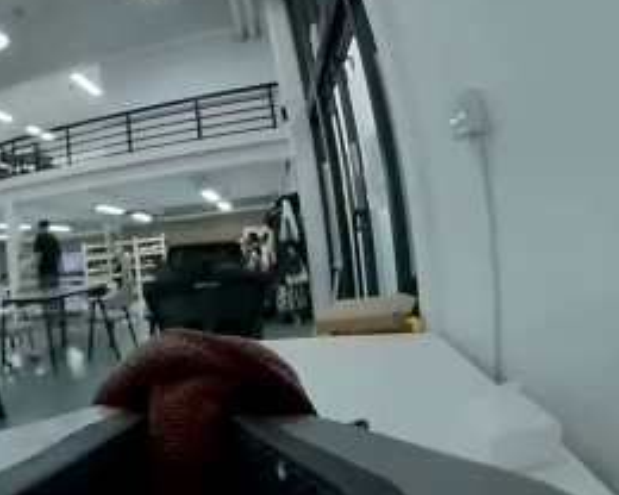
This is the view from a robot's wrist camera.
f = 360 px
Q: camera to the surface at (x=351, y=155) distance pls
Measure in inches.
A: 113.3 in
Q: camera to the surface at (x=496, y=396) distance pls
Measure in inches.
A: 23.9 in
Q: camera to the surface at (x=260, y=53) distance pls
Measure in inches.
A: 215.4 in
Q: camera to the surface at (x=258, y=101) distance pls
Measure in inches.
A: 217.0 in
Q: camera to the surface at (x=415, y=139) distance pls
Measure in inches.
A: 40.8 in
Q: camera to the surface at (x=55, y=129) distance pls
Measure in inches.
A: 196.2 in
